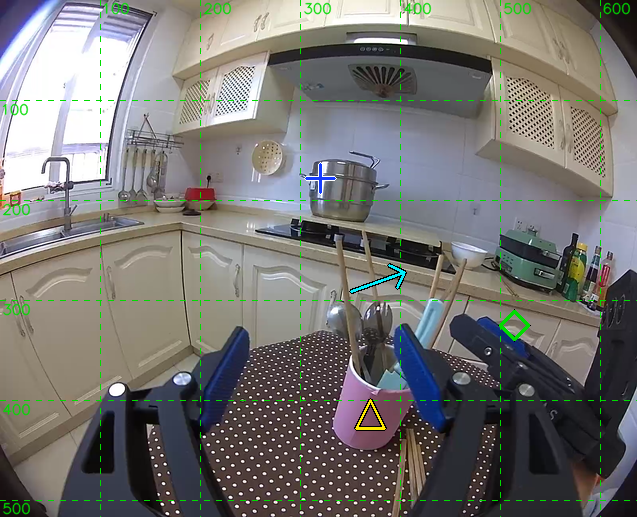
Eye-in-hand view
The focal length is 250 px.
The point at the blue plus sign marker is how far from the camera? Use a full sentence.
From where the picture was taken, the point at the blue plus sign marker is about 94.8cm away.

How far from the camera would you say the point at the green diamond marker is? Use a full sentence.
Seen from the camera, the point at the green diamond marker lies at a depth of 59.6cm.

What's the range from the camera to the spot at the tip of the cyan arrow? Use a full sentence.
Along the camera's viewing axis, the spot at the tip of the cyan arrow is 70.1cm out.

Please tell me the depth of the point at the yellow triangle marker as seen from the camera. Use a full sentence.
The point at the yellow triangle marker has a depth from the camera of 20.5cm.

